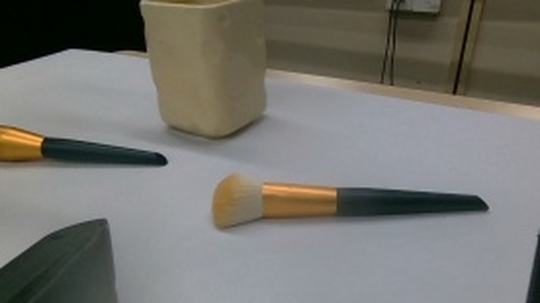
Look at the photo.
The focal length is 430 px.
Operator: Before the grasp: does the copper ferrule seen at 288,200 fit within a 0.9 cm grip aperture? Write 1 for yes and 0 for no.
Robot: 0
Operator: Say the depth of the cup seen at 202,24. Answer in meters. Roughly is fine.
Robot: 0.31
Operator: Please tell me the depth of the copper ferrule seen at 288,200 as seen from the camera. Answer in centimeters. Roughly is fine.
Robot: 26
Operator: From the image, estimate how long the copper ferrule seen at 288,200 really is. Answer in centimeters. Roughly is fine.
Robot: 4
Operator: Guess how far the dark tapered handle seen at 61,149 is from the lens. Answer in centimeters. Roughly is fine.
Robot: 34
